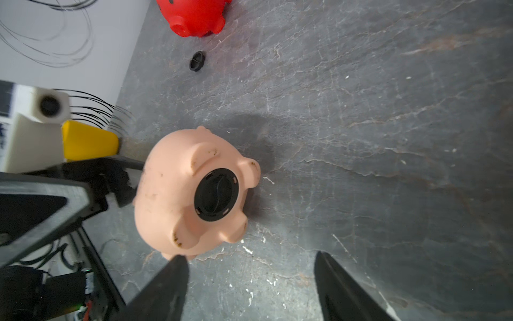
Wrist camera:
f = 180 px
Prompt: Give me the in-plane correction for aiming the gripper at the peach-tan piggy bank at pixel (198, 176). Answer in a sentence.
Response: The in-plane displacement between the gripper axis and the peach-tan piggy bank amounts to 4.5 cm to the left and 1.7 cm up.

